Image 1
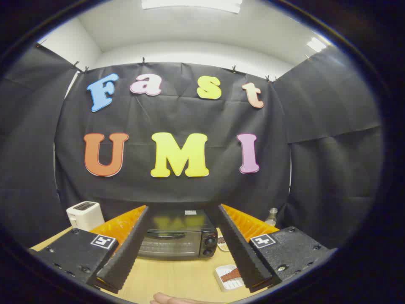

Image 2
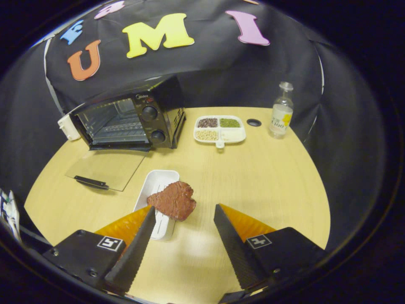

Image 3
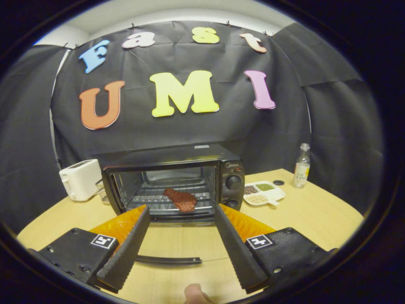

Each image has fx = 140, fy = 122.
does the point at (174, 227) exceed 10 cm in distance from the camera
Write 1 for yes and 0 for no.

1

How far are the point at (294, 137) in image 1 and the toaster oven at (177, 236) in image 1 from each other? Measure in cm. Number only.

106.9

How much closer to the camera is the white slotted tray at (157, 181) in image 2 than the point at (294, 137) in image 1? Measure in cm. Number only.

61.6

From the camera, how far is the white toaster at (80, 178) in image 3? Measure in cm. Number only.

36.5

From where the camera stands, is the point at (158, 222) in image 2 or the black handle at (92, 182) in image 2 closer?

point at (158, 222) in image 2

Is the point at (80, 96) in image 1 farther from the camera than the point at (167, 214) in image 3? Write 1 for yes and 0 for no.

1

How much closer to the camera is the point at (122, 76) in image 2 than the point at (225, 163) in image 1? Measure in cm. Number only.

33.7

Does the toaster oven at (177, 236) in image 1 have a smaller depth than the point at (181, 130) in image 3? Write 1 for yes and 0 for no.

1

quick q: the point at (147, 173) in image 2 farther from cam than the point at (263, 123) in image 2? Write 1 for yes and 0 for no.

0

